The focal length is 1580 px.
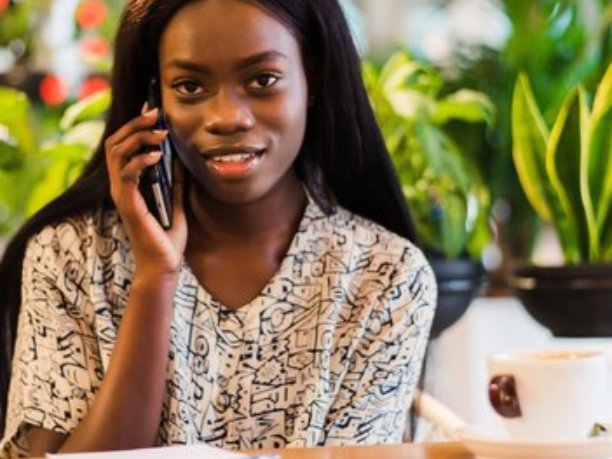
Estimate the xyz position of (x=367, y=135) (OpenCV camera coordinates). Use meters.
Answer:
(0.08, -0.12, 1.96)

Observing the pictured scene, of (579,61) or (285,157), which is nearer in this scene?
(285,157)

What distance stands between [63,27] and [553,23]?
8.79 feet

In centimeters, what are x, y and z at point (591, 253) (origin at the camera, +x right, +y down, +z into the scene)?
(49, 4, 270)

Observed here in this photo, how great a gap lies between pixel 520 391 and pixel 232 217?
0.69 meters

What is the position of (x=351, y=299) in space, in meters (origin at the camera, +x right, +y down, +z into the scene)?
(0.05, 0.08, 1.85)

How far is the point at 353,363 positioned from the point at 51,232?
0.38m

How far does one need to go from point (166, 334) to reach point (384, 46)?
16.6 ft

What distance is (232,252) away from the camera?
1.89 m

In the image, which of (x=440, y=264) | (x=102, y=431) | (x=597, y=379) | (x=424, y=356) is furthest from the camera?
(x=440, y=264)

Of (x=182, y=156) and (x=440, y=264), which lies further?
(x=440, y=264)

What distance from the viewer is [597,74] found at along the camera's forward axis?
12.0 feet

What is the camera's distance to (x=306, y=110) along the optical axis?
1.90m

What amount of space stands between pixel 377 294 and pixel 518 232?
2.70 metres

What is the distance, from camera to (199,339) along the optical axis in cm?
180

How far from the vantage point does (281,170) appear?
1821 mm

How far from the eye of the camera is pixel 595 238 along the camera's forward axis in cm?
269

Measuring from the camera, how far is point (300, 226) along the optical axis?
6.23ft

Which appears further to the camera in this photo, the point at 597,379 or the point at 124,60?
the point at 124,60

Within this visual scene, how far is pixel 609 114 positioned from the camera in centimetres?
267

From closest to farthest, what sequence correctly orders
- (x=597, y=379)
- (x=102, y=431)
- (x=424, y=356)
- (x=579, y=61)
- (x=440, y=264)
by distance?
(x=597, y=379) < (x=102, y=431) < (x=424, y=356) < (x=440, y=264) < (x=579, y=61)

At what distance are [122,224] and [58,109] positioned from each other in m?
2.63

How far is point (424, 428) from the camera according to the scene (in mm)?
2025
